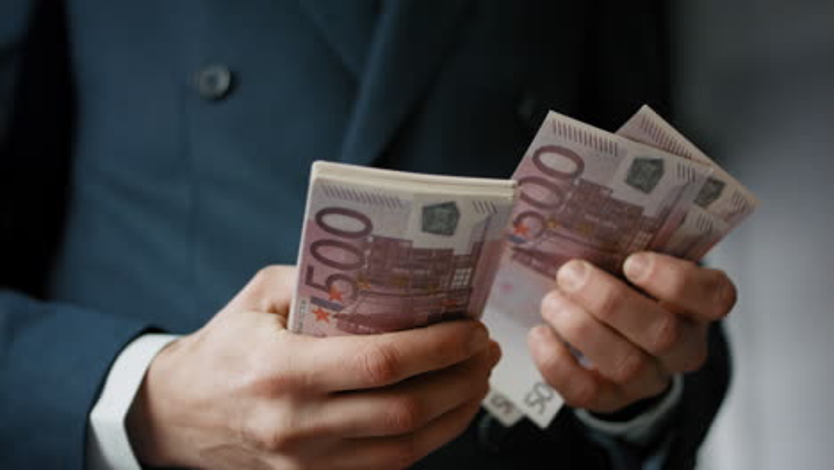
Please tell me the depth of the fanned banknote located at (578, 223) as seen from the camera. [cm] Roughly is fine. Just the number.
39
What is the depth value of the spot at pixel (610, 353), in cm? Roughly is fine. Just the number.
41
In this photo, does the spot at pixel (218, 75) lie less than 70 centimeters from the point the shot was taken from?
Yes.
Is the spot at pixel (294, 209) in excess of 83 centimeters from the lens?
No.
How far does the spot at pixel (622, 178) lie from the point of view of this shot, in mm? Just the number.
375
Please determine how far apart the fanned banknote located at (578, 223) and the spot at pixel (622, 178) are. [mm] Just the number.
30
